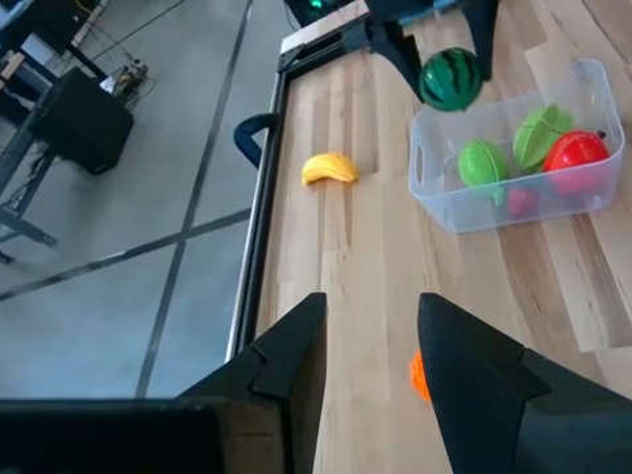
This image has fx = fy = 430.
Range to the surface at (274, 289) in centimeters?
59.0 centimetres
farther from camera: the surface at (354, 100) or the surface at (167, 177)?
The surface at (167, 177)
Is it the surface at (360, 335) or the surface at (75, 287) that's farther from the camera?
The surface at (75, 287)
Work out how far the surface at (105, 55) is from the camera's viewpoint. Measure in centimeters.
434.8 centimetres
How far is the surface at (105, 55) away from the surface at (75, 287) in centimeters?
276.1 centimetres
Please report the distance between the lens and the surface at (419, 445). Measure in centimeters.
38.7 centimetres
